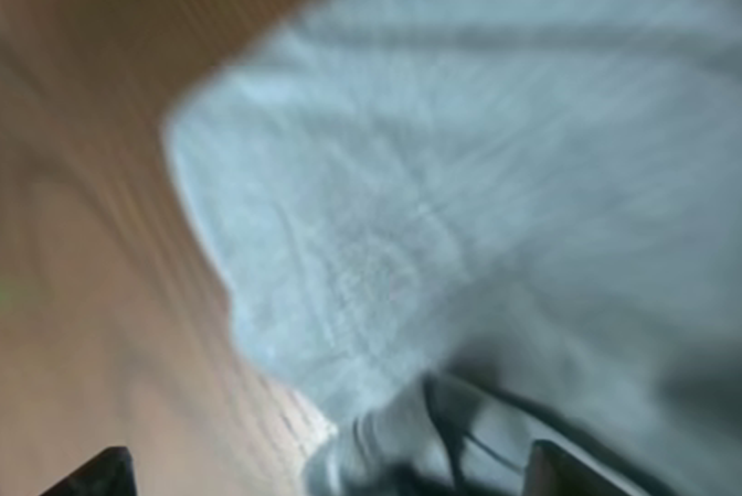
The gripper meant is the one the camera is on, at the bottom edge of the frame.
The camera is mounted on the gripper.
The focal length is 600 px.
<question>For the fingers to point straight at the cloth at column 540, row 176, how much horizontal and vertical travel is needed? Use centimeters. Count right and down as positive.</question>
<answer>6.0, -2.7</answer>
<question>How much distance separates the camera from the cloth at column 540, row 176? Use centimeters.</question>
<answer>16.6</answer>
